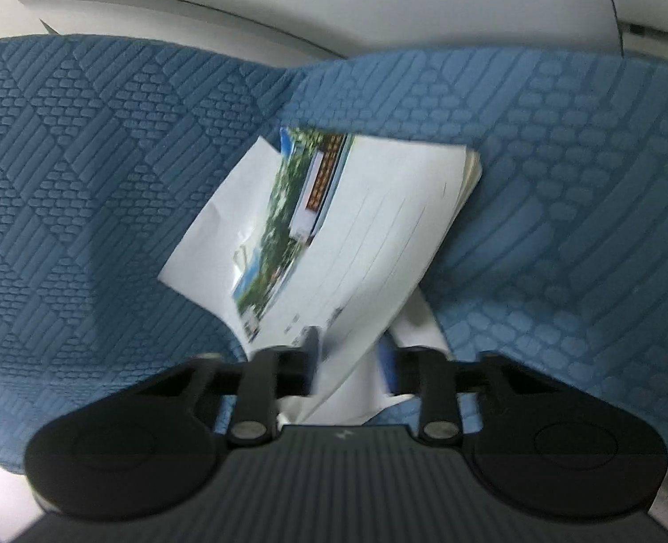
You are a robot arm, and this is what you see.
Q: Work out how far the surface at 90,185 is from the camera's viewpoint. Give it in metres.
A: The depth is 0.221 m.
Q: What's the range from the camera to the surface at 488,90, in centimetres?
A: Somewhere near 13.3 cm.
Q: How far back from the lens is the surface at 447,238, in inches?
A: Roughly 6.3 in from the viewpoint.
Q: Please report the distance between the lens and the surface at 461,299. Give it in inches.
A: It's 6.1 in away.
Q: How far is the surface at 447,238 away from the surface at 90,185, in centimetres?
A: It's about 28.5 cm.
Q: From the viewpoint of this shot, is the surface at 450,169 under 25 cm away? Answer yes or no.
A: yes
